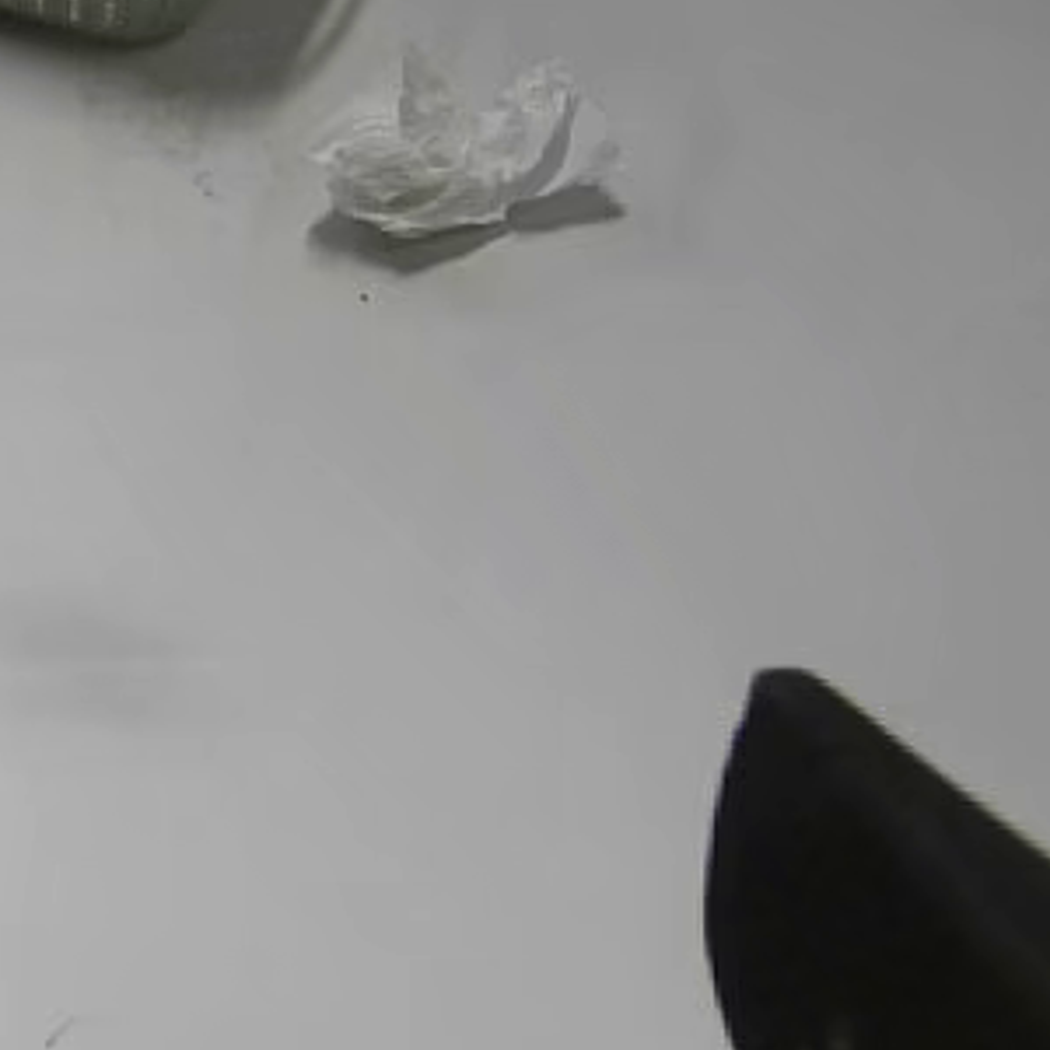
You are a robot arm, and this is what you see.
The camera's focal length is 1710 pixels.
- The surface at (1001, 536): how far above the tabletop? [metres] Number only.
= 0.000
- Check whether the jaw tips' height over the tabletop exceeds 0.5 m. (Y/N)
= N.
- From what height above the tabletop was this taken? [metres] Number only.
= 0.343
